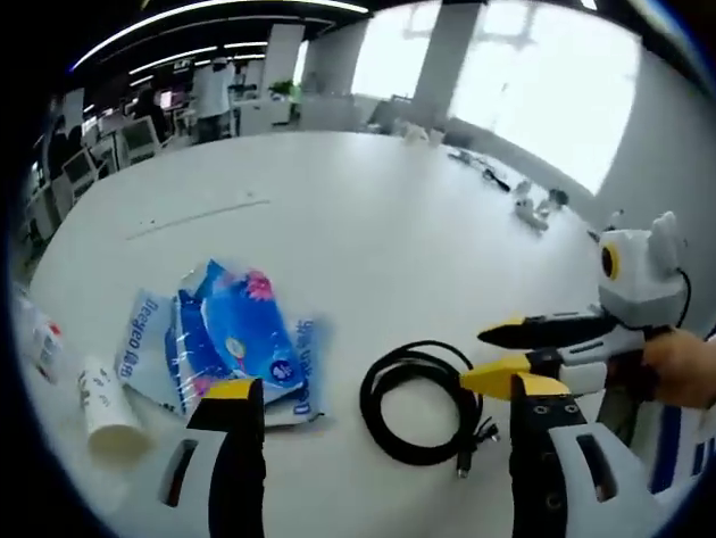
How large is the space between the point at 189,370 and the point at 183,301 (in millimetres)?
74

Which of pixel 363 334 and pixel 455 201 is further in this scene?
pixel 455 201

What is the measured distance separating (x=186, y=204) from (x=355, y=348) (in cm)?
40.5

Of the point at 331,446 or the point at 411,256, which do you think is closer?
the point at 331,446

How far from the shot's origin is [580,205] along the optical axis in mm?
1318

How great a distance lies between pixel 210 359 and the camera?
159mm

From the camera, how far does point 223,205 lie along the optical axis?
370mm

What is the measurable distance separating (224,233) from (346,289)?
201 millimetres

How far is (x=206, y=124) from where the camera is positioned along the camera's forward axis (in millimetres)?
1791

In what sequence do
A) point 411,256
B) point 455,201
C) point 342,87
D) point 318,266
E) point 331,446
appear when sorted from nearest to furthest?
point 331,446 → point 318,266 → point 411,256 → point 455,201 → point 342,87

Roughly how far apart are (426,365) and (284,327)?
0.445 feet

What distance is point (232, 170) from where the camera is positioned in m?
0.49

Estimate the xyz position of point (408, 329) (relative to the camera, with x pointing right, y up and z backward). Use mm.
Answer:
(52, -63, -243)

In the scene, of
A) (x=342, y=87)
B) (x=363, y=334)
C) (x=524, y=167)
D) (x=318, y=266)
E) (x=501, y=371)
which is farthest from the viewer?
(x=342, y=87)

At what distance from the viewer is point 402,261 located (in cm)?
32.5

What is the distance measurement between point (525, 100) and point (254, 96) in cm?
454.4

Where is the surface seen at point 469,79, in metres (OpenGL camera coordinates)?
(1.087, 1.980, -1.711)

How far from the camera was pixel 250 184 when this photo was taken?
1.436 ft

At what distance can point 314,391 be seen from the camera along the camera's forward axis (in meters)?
0.15

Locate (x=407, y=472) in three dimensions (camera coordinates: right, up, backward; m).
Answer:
(0.034, -0.157, -0.135)

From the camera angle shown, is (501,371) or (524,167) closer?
(501,371)

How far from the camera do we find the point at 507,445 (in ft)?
0.49

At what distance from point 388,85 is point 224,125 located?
7.343 feet
